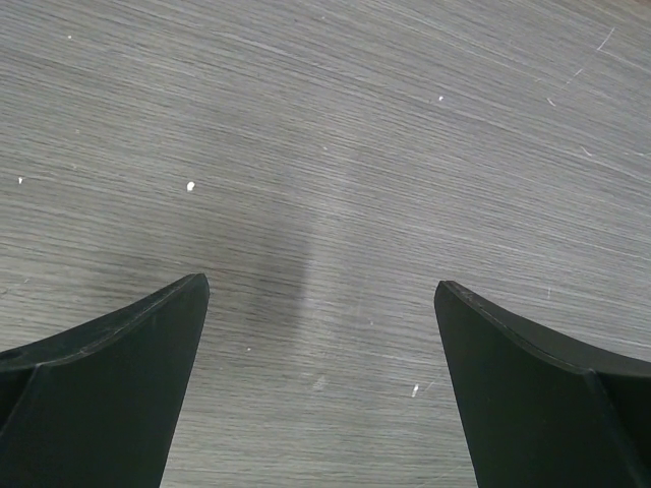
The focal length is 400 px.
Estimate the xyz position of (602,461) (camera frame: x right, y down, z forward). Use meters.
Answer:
(0.045, 0.036, 0.065)

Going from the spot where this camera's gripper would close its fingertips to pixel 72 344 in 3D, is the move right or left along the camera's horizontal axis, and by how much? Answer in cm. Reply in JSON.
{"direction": "left", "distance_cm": 5.1}

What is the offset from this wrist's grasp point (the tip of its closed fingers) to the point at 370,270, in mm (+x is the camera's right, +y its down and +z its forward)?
(30, -1, 100)

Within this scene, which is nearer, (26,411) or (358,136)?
(26,411)

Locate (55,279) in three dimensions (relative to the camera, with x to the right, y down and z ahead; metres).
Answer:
(-0.137, 0.018, 0.199)

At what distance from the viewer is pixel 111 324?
0.096 m

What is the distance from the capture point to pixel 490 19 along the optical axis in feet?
0.926

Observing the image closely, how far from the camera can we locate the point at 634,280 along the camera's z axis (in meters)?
0.315

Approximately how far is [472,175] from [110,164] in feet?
0.734

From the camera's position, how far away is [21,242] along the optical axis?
19.5 cm

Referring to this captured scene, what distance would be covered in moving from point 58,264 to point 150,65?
0.116m

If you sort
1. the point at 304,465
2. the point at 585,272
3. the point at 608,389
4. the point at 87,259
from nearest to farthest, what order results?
1. the point at 608,389
2. the point at 87,259
3. the point at 304,465
4. the point at 585,272

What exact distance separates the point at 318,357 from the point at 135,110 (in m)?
0.172

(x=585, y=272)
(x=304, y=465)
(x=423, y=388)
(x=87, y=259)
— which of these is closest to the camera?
(x=87, y=259)

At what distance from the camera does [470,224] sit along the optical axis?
27.1cm

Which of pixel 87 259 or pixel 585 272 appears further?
pixel 585 272

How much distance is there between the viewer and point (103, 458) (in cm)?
8.4

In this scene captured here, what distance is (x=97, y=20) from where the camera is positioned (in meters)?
0.208

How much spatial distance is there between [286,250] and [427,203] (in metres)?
0.099

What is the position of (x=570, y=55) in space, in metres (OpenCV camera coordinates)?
(0.187, -0.145, 0.303)

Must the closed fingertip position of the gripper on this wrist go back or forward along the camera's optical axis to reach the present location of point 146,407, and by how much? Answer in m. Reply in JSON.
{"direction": "back", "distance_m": 0.047}

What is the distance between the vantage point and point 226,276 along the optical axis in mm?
223

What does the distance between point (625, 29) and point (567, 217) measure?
0.547ft

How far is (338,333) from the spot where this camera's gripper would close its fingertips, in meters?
0.100

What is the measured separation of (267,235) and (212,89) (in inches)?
3.46

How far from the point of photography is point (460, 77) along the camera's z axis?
0.896 feet
